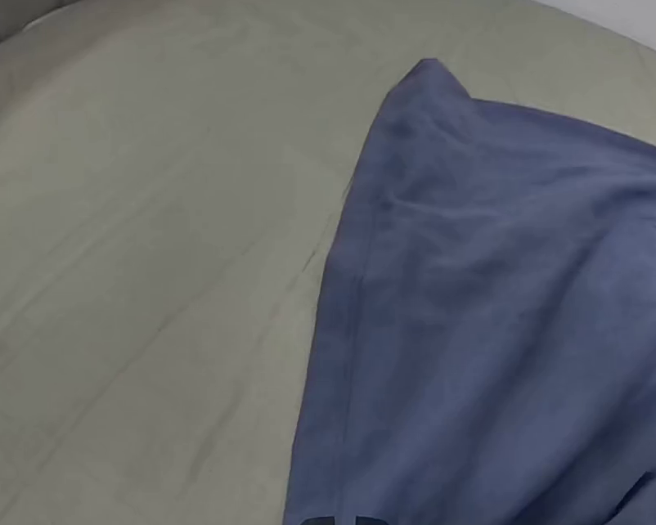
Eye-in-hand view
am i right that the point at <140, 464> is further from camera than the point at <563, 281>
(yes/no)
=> No.
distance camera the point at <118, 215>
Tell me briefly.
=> Looking through the camera, the point at <118, 215> is about 9.8 inches away.
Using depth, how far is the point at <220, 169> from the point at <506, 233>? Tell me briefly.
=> A string stretched from the point at <220, 169> to the point at <506, 233> would measure 7.0 inches.
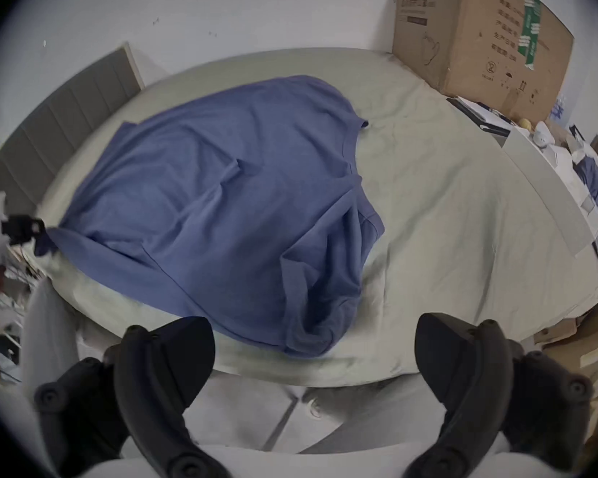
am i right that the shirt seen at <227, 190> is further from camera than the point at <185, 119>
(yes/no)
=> No.
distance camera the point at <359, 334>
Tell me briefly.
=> Looking through the camera, the point at <359, 334> is about 6.0 inches away.
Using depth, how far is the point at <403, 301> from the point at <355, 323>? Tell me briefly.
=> A string stretched from the point at <403, 301> to the point at <355, 323> would measure 1.8 inches.
